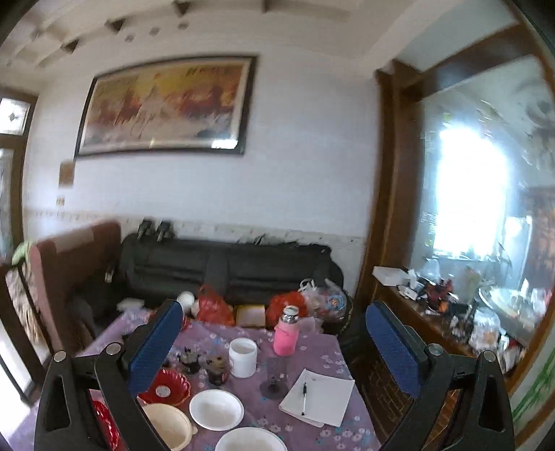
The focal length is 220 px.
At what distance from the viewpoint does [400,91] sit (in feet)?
4.404

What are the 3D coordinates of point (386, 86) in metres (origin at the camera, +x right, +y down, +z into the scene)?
(0.951, -1.225, 1.493)

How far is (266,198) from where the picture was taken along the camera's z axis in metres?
1.841

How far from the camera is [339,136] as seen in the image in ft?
5.956

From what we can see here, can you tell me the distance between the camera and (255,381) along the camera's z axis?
57.1cm

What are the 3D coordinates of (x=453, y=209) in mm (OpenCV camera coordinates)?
(1415, -149, 1372)

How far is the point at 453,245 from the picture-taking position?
4.406ft

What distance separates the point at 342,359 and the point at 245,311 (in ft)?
3.078

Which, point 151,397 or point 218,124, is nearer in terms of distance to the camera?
point 151,397

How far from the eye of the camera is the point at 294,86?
5.608 feet

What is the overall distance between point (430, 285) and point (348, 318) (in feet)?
1.993

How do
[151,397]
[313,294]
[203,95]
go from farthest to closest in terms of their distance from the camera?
[203,95] > [313,294] > [151,397]

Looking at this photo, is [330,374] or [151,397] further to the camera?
[330,374]

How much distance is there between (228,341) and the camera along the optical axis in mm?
745

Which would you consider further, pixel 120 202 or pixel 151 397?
pixel 120 202

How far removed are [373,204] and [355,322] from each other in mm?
963

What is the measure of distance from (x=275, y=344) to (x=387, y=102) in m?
1.920

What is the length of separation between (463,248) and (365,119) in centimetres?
141.1

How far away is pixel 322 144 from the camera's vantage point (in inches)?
71.43

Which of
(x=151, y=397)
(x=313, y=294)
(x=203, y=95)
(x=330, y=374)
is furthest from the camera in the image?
(x=203, y=95)

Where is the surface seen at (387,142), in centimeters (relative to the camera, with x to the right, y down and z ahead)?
(88.6, -68.0, 155.3)

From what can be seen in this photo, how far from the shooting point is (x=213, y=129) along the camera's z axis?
5.550 feet

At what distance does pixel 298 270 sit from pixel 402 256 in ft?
2.742
